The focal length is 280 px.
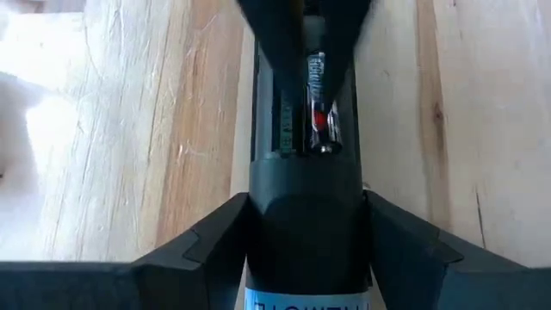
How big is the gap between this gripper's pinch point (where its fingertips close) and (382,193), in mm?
33

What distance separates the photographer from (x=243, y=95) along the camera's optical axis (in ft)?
0.423

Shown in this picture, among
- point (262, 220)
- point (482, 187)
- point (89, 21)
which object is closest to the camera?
point (262, 220)

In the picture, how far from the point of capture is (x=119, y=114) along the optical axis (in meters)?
0.132

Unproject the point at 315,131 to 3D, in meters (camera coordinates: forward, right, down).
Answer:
(0.090, 0.012, -0.008)

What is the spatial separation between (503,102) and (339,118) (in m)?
0.079

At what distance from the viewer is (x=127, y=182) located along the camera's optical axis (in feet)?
0.406

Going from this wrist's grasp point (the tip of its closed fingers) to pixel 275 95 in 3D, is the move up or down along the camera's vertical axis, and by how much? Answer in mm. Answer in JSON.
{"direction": "up", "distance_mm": 40}

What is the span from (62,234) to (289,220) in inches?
4.12

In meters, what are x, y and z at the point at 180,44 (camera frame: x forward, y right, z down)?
(0.139, -0.049, -0.057)

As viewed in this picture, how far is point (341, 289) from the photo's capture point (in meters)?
0.083

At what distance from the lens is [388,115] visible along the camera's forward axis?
12.0 centimetres

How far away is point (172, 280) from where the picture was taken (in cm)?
4.7

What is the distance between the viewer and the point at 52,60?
144 millimetres

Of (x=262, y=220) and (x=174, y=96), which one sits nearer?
(x=262, y=220)

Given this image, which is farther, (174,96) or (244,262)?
(174,96)

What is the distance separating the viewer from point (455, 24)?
12.8 cm

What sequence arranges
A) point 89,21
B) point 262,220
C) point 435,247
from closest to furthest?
1. point 435,247
2. point 262,220
3. point 89,21

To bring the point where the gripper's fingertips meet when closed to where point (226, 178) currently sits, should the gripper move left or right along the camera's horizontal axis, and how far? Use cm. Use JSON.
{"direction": "left", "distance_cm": 3.2}

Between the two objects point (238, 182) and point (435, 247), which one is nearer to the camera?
point (435, 247)

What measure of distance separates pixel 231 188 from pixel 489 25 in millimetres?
138

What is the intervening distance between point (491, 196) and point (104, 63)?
186 millimetres

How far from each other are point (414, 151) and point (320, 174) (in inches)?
2.09

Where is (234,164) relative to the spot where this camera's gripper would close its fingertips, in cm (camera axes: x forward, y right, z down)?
(1.2, -2.9, -1.6)

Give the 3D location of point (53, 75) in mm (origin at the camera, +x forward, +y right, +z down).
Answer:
(141, -115, -42)

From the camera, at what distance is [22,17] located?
15.2 cm

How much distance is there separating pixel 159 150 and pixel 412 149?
11.0 centimetres
